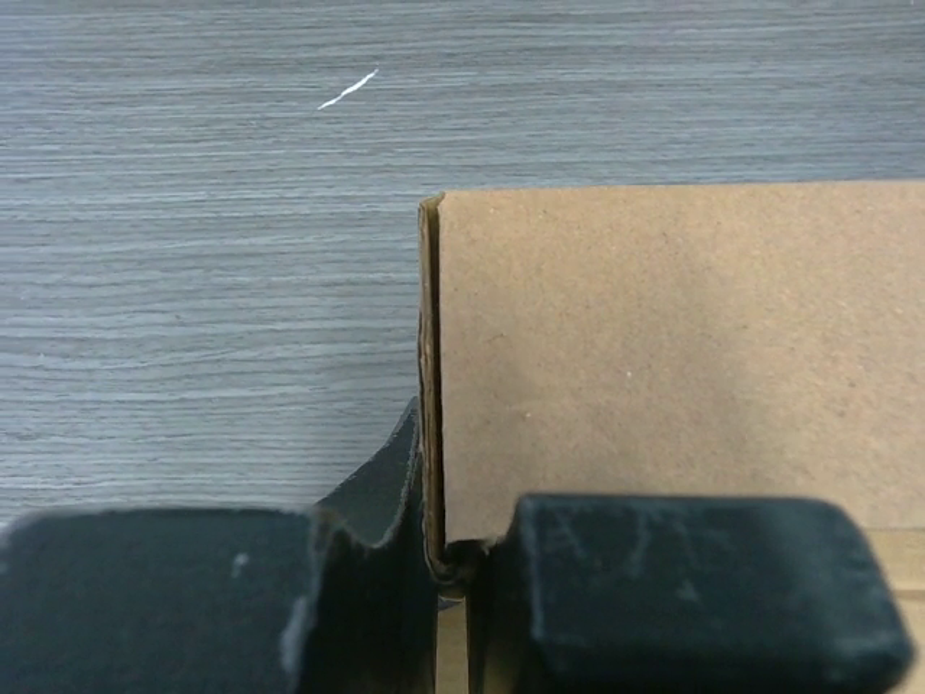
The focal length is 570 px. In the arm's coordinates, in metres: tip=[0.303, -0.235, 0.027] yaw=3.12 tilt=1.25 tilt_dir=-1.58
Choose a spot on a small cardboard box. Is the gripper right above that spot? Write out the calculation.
Small cardboard box: at (640, 339)
Going straight down, the gripper lands at: (451, 419)
Offset right in the image: about 0.025 m
Offset up in the image: about -0.012 m (measured in the arm's xy plane; from this camera angle, the point appears above the landing spot)
Image right, in the arm's axes = (cos(yaw), sin(yaw)) = (cos(3.12), sin(3.12)) = (-1.000, 0.022)
Image up, in the arm's axes = (-sin(yaw), cos(yaw)) = (-0.022, -1.000)
Move = offset right * image right + offset up * image up = 0.025 * (-1.000, 0.022) + (-0.012) * (-0.022, -1.000) = (-0.025, 0.013) m
Target = tip + move = (0.303, -0.235) + (-0.025, 0.013) = (0.278, -0.222) m
Distance to move = sqrt((-0.025)^2 + 0.013^2) = 0.028 m
Lined up (within 0.02 m)? 0.028 >= 0.02, so no
